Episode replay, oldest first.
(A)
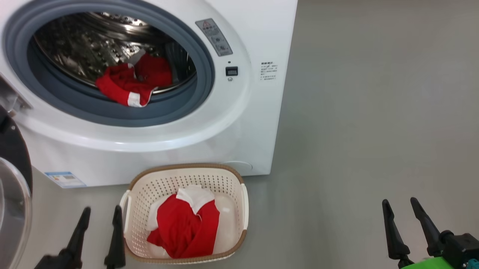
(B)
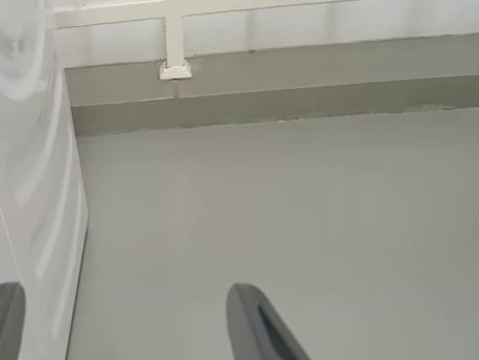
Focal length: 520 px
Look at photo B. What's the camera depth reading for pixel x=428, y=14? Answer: 152 centimeters
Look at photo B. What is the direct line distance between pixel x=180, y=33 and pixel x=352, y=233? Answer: 65 centimeters
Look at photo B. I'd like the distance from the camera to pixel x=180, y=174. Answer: 106 centimeters
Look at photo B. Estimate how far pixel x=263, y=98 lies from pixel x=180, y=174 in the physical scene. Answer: 29 centimeters
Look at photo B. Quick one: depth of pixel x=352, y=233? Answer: 90 centimeters
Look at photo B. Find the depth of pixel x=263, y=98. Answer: 123 centimeters
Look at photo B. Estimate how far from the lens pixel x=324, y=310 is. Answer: 74 centimeters
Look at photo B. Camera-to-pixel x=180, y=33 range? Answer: 126 centimeters
